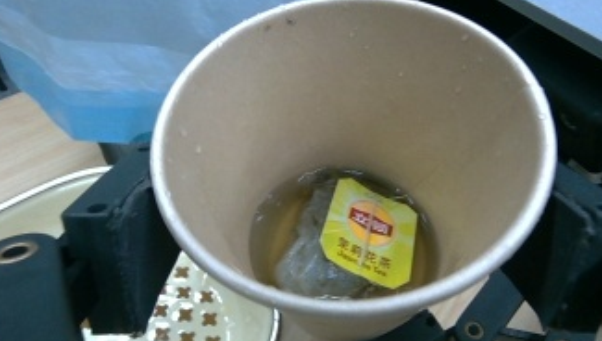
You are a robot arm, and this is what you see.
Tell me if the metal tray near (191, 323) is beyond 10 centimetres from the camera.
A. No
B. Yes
B

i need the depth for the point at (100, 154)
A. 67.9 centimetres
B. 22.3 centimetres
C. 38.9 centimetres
C

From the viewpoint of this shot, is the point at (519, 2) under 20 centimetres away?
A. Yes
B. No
A

